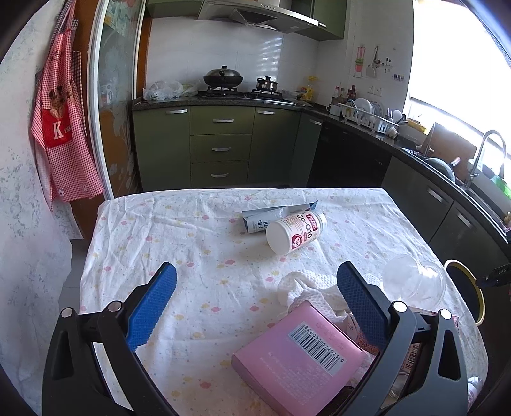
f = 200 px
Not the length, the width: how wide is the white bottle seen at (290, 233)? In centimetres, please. 4.3 cm
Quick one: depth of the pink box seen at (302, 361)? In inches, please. 4.1 in
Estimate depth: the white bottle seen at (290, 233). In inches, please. 9.3 in
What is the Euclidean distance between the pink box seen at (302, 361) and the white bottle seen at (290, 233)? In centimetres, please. 15.3 cm
